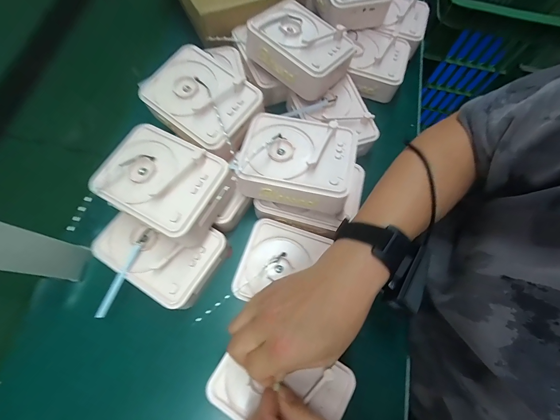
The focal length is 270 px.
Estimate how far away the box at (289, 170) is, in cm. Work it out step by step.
Edge pixels: (236, 156), (351, 181)
True size ≈ 14.0 cm
Size in the image = √((351 - 236)² + (181 - 156)²) = 118 px
Distance = focal length × true size / size in the image = 270 × 14.0 / 118 = 32.0 cm
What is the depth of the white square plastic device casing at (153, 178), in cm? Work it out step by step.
Edge pixels: (112, 151), (221, 212)
True size ≈ 13.9 cm
Size in the image = √((221 - 112)² + (212 - 151)²) = 125 px
Distance = focal length × true size / size in the image = 270 × 13.9 / 125 = 30.0 cm
